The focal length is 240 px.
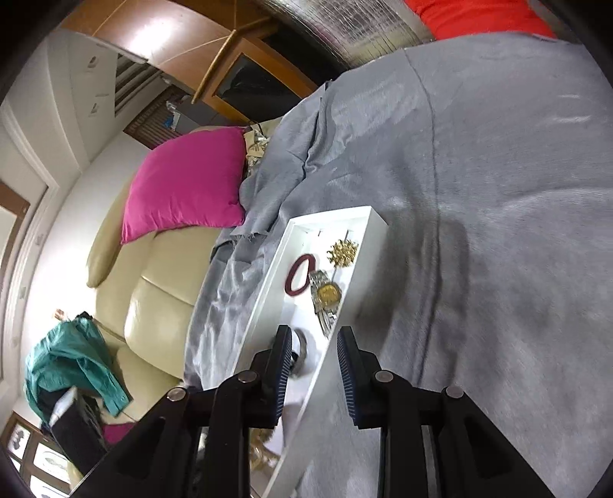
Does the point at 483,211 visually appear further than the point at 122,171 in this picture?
No

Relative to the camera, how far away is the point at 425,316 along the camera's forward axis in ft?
0.574

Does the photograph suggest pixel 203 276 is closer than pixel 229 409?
No

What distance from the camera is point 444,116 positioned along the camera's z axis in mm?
260

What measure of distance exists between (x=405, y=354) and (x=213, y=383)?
376mm

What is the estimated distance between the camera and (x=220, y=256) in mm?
565

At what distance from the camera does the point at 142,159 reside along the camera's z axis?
3106 millimetres

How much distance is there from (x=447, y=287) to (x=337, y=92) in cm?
50.5

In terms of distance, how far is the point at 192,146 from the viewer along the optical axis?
0.554 metres

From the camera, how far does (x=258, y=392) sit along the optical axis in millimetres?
75

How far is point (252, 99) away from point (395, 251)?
926mm

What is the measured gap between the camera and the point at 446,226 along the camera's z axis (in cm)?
20.0

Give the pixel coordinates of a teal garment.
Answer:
[72,367]

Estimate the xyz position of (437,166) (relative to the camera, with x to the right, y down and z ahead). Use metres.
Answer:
(0.152, -0.124, 0.233)

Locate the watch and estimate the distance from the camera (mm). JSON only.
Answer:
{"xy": [326, 295], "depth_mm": 252}

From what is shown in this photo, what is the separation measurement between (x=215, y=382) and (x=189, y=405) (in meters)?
0.392

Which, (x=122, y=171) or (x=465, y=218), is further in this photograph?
(x=122, y=171)

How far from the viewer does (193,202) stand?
1.665ft

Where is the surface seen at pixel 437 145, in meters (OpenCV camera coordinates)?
(0.168, -0.165, 0.247)
